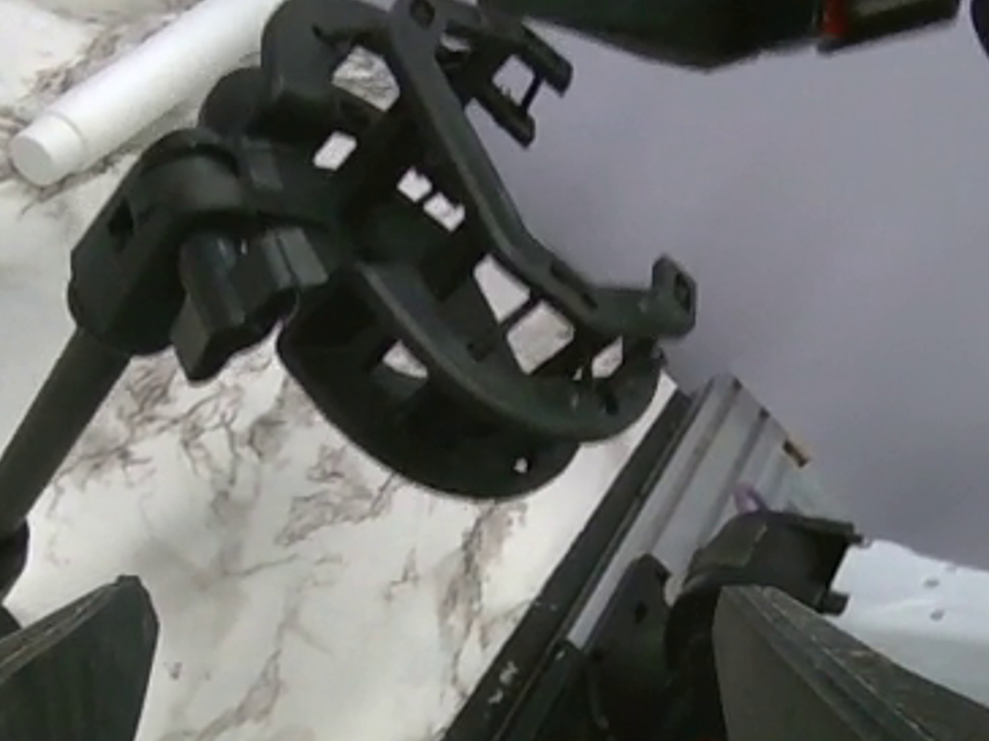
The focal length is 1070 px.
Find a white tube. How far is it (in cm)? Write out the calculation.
Location: (180, 61)
Endpoints: (140, 46), (183, 102)
Apparent size = sqrt((183 - 140)^2 + (102 - 46)^2) = 71 px
Physical size: about 3.5 cm
Distance = focal length * physical size / apparent size = 1070 * 3.5 / 71 = 52.7 cm
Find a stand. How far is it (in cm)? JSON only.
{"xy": [226, 237], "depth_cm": 16.5}
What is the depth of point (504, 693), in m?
0.519
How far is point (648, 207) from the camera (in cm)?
72.4
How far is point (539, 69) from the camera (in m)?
0.227
